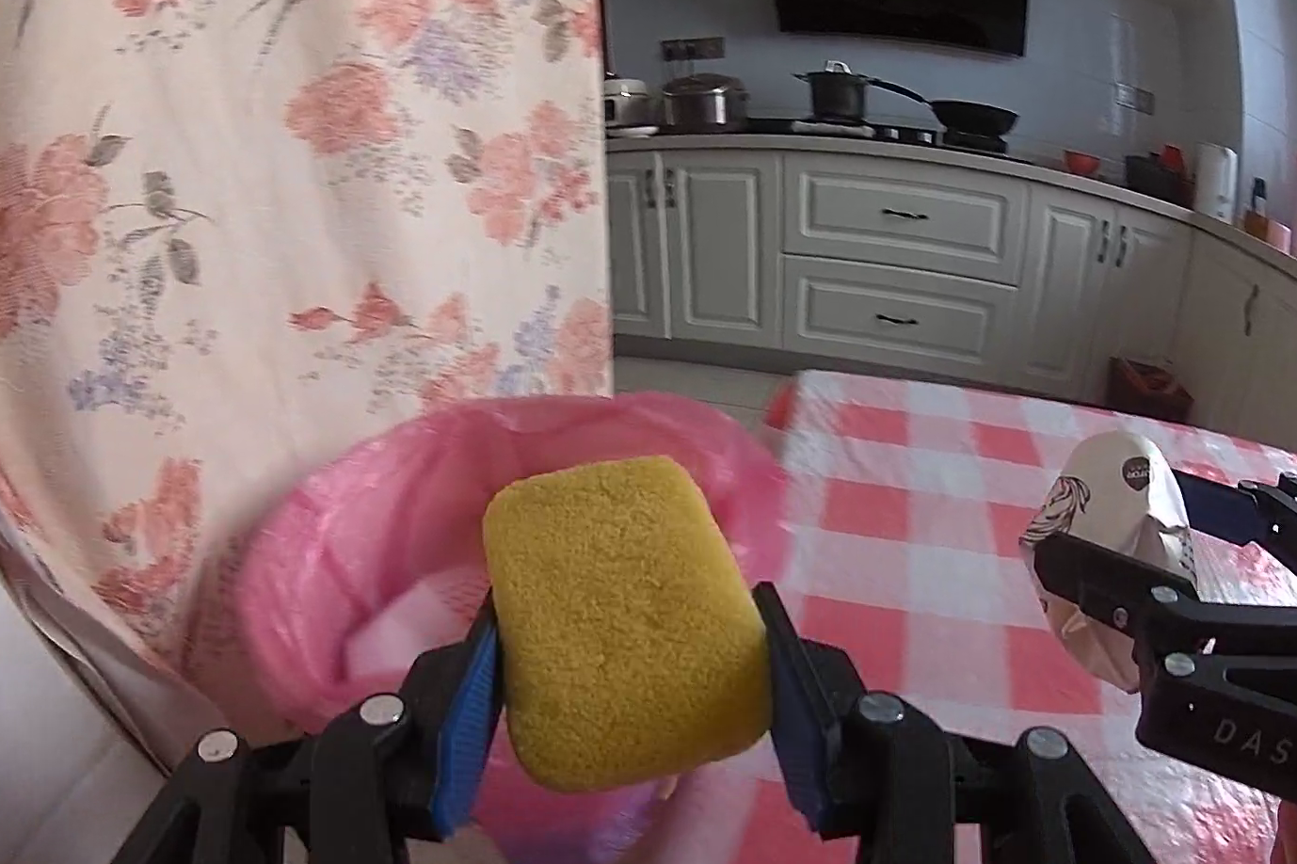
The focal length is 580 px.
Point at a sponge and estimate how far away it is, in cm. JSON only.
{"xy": [632, 633], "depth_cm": 10.0}
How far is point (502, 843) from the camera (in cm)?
17.2
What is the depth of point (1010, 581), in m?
0.280
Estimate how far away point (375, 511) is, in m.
0.325
